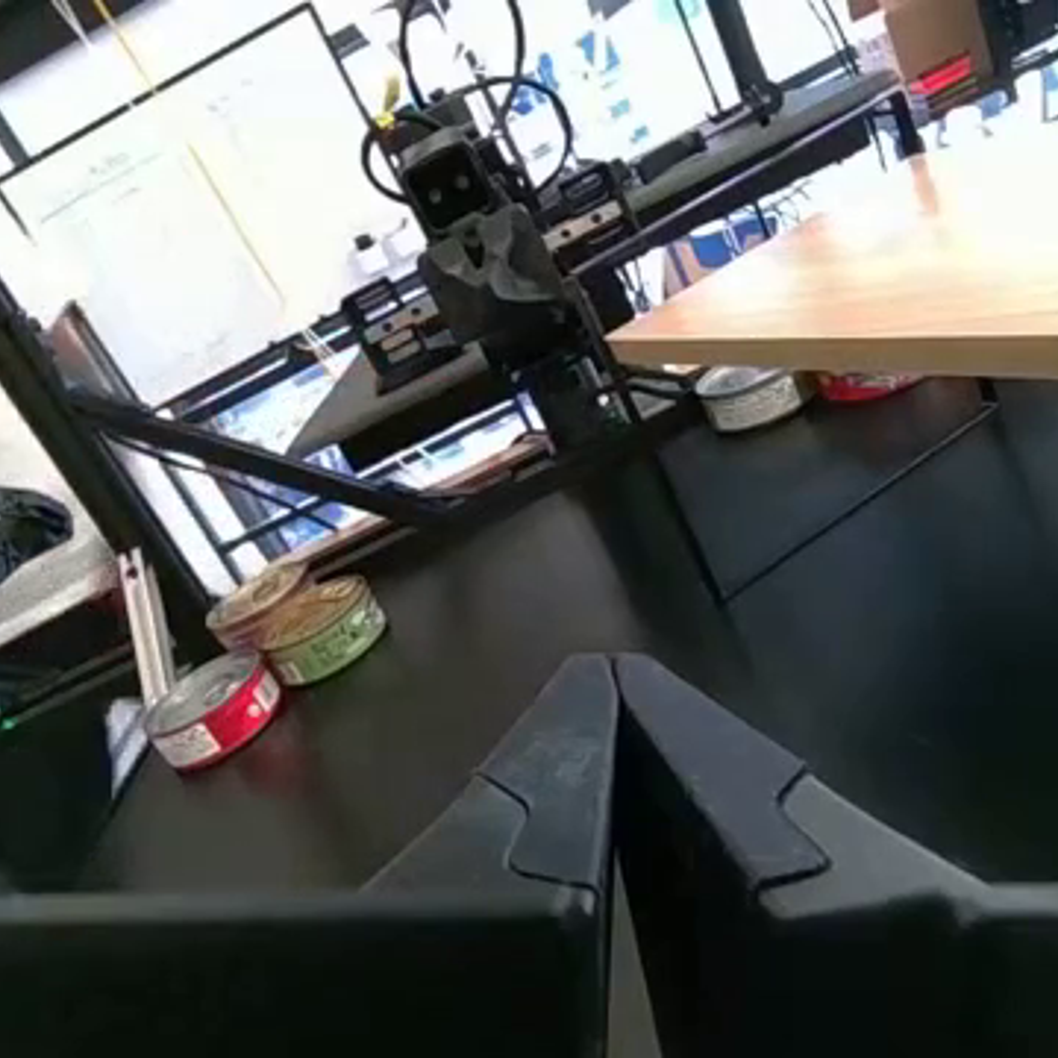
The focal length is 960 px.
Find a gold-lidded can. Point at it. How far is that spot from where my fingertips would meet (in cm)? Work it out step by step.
Where the fingertips would meet: pixel (622, 693), depth ≈ 10.9 cm
Gold-lidded can: pixel (324, 630), depth ≈ 63.3 cm
Ahead = object depth - fingertip depth = 63.3 - 10.9 = 52.4 cm
Right of the fingertips ≈ -14.6 cm
Down from the fingertips ≈ 4.7 cm
Distance = √(ahead² + right² + down²) = √(52.4² + (-14.6)² + 4.7²) = 54.6 cm
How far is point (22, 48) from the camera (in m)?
3.519
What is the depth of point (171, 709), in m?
0.628
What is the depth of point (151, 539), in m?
0.766
